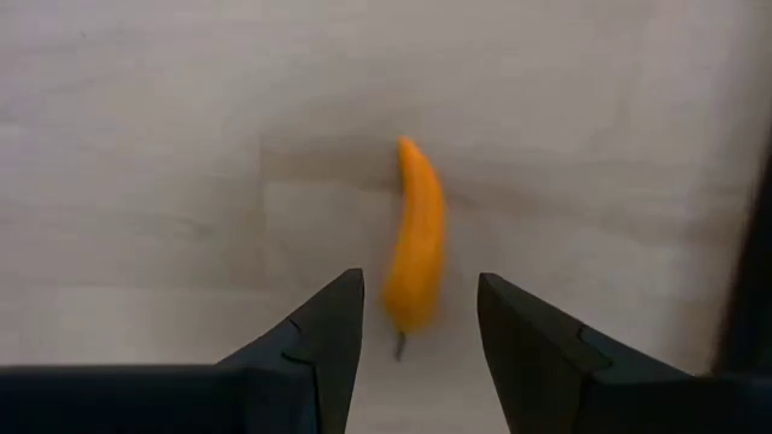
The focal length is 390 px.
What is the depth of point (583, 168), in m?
0.119
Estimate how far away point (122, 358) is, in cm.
12.2
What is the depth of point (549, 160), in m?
0.118
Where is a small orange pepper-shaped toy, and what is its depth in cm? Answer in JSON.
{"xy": [416, 252], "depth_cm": 11.0}
